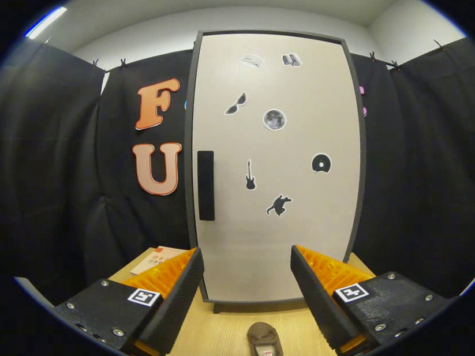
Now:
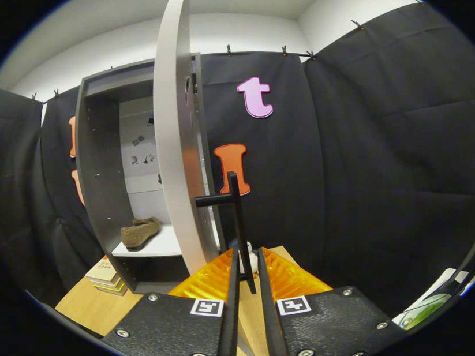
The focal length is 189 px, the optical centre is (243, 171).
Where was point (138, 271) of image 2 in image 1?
hidden
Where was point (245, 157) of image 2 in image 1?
hidden
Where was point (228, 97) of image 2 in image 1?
hidden
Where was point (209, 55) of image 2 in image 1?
hidden
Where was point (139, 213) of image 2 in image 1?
hidden
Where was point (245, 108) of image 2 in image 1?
hidden
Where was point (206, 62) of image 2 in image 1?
hidden
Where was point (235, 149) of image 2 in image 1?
hidden
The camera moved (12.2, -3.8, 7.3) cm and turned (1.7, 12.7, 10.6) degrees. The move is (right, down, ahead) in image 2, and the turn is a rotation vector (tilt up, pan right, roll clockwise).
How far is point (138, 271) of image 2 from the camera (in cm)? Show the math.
Same point in image 1: hidden, so can't triangulate
Depth ≈ 52.9 cm
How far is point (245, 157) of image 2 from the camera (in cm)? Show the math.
Same point in image 1: hidden, so can't triangulate
Depth ≈ 95.7 cm
